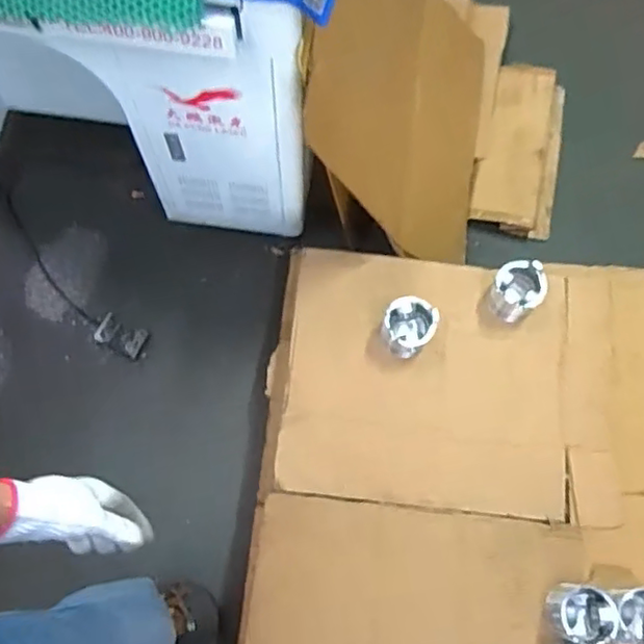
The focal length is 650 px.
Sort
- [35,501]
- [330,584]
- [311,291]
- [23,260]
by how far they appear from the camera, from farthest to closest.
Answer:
[23,260] → [311,291] → [330,584] → [35,501]

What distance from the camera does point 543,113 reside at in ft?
5.337

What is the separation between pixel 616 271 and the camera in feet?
4.667

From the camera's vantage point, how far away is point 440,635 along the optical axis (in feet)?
3.656

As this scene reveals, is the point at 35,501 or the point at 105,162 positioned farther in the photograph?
the point at 105,162

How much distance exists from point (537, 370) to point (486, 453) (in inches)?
7.67

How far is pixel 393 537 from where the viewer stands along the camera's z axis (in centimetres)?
116.8

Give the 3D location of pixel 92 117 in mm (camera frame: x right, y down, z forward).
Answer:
(-562, -500, 1621)

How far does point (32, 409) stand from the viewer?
4.798 feet

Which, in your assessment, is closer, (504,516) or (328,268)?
(504,516)

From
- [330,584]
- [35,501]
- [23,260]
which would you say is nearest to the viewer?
[35,501]

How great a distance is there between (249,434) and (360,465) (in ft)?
0.992

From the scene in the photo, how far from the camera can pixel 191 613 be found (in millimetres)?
1288

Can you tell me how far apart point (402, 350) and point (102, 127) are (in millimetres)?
950

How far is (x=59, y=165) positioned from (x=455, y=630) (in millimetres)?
1361

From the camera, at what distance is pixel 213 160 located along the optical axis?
123.8cm

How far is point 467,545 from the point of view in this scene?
1.163m

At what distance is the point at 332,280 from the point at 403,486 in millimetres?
426

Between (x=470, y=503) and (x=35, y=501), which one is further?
(x=470, y=503)

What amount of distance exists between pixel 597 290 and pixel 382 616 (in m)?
0.759

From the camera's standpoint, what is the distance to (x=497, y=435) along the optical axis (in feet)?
4.006

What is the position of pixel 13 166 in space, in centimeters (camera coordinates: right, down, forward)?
(-74.6, -37.3, 160.0)

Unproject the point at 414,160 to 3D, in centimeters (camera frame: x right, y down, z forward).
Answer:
(20.9, -36.3, 148.4)
